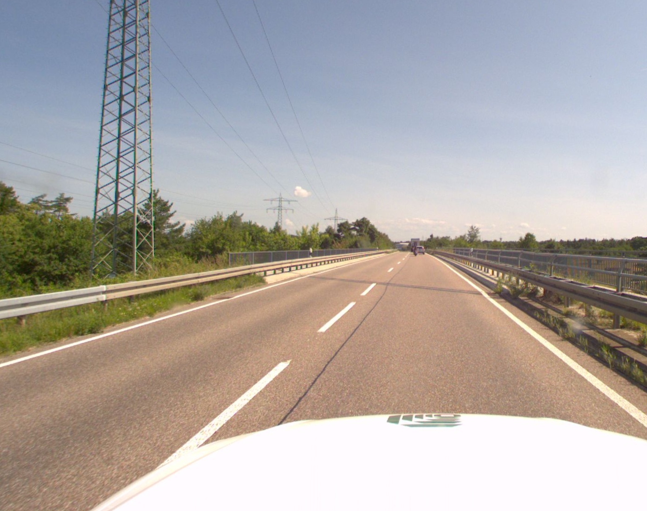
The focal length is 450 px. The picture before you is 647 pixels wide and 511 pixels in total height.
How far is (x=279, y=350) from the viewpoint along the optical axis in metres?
7.22

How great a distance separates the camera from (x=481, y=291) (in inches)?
557

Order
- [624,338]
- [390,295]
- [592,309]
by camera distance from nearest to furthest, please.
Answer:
[624,338] < [592,309] < [390,295]

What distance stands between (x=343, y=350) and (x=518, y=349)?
103 inches

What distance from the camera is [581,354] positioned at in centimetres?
578

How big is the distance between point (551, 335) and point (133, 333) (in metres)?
7.70

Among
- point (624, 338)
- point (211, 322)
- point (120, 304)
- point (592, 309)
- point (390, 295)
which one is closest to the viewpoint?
point (624, 338)

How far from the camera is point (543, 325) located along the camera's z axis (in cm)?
800

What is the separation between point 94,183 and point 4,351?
3271cm

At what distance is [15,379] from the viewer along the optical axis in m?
6.54

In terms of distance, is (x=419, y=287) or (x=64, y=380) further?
(x=419, y=287)

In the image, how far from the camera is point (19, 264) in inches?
1687

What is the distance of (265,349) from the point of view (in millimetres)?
7374

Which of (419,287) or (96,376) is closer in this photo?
(96,376)

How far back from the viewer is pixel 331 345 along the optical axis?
7.37 meters

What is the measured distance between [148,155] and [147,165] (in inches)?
32.0

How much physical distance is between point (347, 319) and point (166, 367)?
13.6ft

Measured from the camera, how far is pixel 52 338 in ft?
28.2

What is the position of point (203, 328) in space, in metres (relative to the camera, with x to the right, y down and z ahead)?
(-2.21, 1.41, 9.61)

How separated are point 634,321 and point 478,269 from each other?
20144 millimetres

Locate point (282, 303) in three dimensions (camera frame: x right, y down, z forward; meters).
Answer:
(-0.96, 1.31, 13.04)

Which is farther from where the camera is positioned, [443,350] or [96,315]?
[96,315]

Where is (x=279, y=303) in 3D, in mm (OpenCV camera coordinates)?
(-1048, 1308, 13000)
